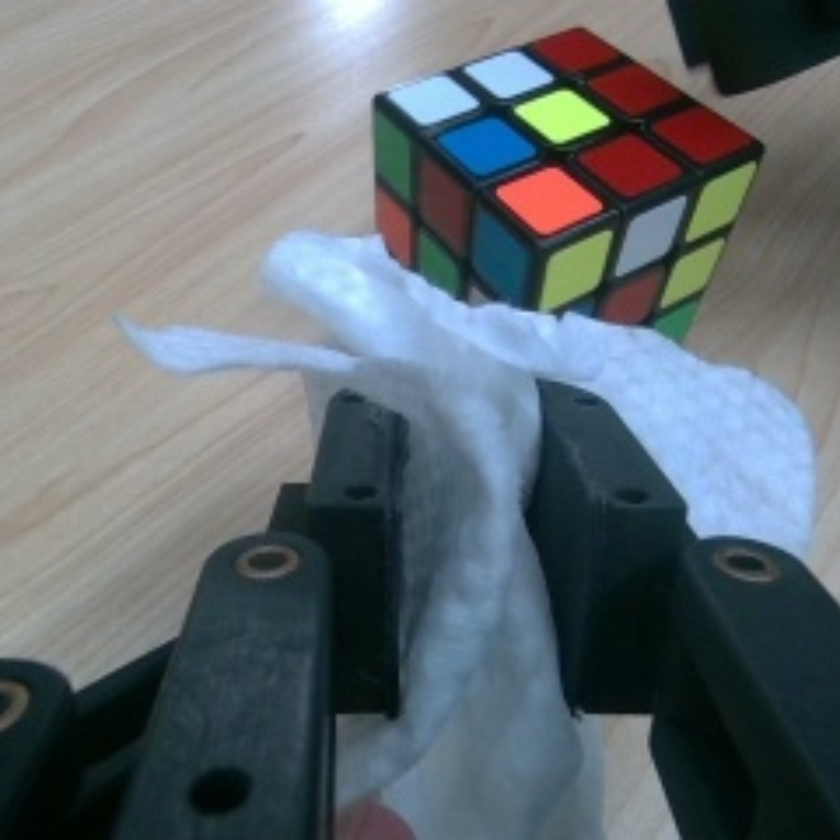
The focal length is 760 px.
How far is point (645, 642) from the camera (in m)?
0.07
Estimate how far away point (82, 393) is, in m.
0.18
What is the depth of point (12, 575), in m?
0.15
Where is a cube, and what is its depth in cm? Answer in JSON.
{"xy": [561, 176], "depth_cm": 13.7}
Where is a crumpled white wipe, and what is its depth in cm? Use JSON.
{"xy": [470, 379], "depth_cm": 8.6}
